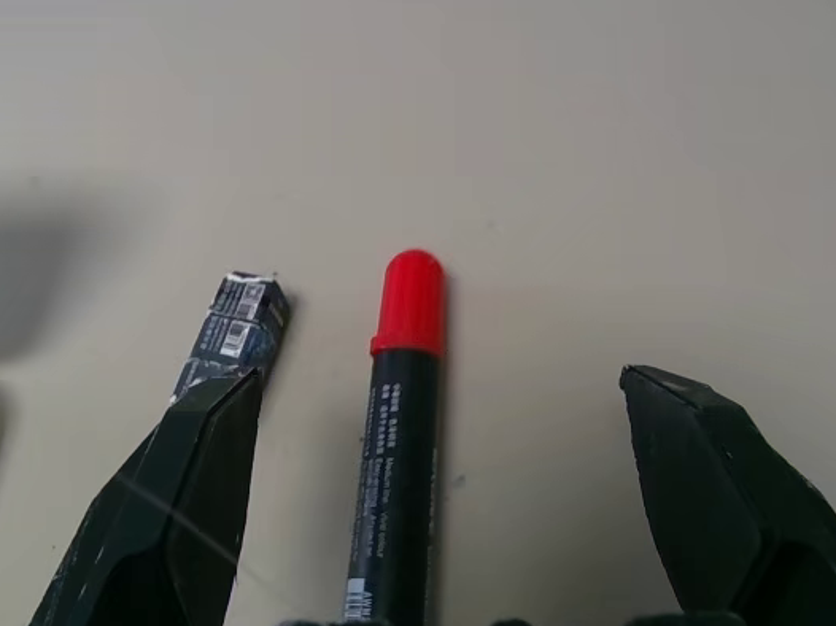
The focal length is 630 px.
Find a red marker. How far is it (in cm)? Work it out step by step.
Position in the image: (398, 434)
Opposite edges: (362, 440), (438, 448)
Span in pixels = sqrt((438 - 362)^2 + (448 - 440)^2) = 76 px
Real span ≈ 1.8 cm
Distance = focal length * real span / span in pixels = 630 * 1.8 / 76 = 14.9 cm
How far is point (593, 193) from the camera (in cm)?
18.5
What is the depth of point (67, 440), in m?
0.166
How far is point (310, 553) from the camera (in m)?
0.148
